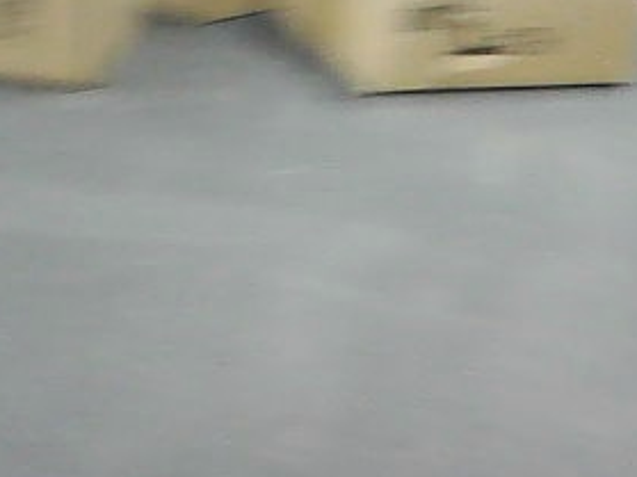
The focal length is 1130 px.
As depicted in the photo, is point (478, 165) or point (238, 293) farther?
point (478, 165)

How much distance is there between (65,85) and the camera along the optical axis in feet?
2.714

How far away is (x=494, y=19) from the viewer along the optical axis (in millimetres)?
887

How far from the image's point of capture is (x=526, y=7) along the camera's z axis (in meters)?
0.891

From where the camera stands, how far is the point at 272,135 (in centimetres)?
78.1

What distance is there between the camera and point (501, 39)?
89.6 cm

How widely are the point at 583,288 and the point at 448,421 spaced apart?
0.525ft

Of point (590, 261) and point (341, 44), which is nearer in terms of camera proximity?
point (590, 261)

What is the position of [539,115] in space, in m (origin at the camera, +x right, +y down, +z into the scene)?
(0.170, -0.095, 0.863)

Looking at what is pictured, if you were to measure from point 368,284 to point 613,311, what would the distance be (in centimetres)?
12.9

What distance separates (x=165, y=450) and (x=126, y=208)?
0.237m

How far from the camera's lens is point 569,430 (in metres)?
0.475

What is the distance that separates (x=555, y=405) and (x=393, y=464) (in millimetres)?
91

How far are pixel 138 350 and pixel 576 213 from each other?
1.007ft

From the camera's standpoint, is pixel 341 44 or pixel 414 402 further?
pixel 341 44

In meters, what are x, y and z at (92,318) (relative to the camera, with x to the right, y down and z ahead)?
(-0.105, 0.038, 0.543)

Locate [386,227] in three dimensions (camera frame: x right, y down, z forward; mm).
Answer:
(40, -7, 659)

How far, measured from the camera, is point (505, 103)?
88.5cm

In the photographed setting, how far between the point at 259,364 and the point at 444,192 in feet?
0.791

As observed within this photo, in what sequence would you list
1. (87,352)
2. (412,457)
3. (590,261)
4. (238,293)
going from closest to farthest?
(412,457) → (87,352) → (238,293) → (590,261)

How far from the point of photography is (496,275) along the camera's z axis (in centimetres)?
61.2

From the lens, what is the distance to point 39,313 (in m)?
0.542

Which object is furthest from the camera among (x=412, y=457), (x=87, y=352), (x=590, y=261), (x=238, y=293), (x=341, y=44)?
(x=341, y=44)
